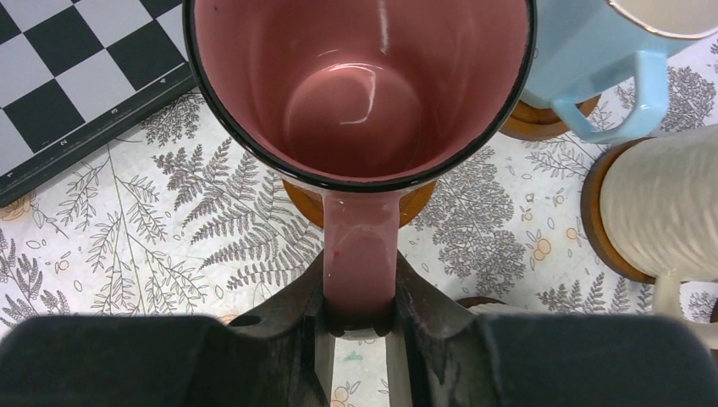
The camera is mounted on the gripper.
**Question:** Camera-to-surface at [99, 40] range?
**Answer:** 23.4 cm

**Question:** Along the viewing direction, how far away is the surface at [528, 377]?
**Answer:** 3.6 cm

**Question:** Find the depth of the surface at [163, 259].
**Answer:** 24.2 cm

